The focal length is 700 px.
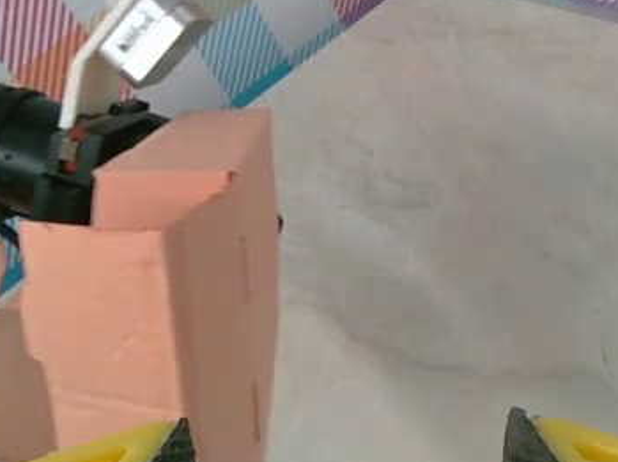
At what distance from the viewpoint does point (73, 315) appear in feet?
0.523

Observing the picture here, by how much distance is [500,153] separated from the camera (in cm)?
54.1

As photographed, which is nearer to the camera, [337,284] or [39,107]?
[39,107]

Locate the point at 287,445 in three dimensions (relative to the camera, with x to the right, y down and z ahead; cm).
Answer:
(-1.3, 13.6, 45.3)

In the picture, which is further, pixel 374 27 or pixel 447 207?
pixel 374 27

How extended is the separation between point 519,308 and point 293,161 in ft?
0.983

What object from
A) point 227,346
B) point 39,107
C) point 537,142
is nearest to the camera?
point 227,346

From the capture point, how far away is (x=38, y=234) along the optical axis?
156mm

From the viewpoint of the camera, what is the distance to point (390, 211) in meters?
0.556

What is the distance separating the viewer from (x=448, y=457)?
0.395m

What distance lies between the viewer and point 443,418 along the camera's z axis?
0.412 m

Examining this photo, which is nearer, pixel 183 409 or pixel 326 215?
pixel 183 409

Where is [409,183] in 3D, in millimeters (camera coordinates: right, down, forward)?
(83, -40, 568)

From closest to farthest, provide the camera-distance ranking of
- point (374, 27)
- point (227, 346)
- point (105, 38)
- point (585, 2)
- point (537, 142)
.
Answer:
point (227, 346) → point (105, 38) → point (537, 142) → point (585, 2) → point (374, 27)

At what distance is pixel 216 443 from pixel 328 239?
396mm

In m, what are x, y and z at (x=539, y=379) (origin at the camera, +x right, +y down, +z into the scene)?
(0.133, 0.085, 0.399)

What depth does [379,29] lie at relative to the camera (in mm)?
770

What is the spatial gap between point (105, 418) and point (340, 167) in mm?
478

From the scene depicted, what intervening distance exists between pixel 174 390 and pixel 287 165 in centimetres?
51.9

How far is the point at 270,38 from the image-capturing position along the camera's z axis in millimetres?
834

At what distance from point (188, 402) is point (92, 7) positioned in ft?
2.164

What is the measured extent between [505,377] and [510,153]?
19.8 cm

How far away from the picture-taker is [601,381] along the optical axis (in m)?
0.380
